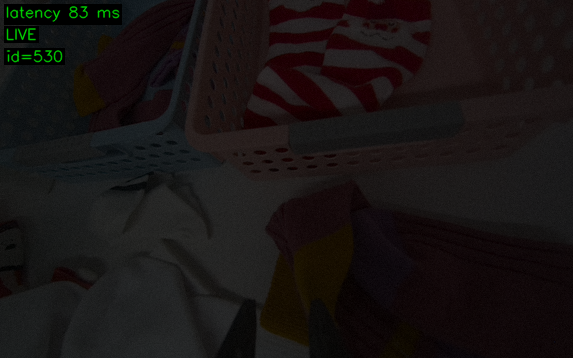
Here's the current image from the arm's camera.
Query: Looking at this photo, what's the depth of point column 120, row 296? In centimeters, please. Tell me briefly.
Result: The depth of point column 120, row 296 is 20.2 centimetres.
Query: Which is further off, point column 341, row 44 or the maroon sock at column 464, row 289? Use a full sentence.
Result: Comparing how far point column 341, row 44 and the maroon sock at column 464, row 289 are from the camera, the farther is point column 341, row 44.
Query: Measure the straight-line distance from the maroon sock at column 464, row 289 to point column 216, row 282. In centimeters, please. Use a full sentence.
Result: In the real scene, the maroon sock at column 464, row 289 and point column 216, row 282 are separated by 16.1 centimetres, point to point.
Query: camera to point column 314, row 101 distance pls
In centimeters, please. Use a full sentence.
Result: Point column 314, row 101 has a depth from the camera of 18.4 centimetres.
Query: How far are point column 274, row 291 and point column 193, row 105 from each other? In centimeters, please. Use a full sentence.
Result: From point column 274, row 291 to point column 193, row 105 it is 12.8 centimetres.
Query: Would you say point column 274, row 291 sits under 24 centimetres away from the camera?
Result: Yep
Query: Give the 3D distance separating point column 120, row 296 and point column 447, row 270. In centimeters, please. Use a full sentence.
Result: The direct distance between point column 120, row 296 and point column 447, row 270 works out to 22.8 centimetres.
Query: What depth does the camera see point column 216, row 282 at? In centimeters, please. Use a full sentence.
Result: The camera's distance to point column 216, row 282 comes out to 20.2 centimetres.
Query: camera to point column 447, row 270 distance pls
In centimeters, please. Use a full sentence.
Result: In camera coordinates, point column 447, row 270 has a depth of 13.7 centimetres.
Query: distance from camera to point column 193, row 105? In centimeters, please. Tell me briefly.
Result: The depth of point column 193, row 105 is 15.7 centimetres.
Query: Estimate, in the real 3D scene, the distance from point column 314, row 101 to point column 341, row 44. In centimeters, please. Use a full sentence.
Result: Between point column 314, row 101 and point column 341, row 44, the distance is 6.8 centimetres.
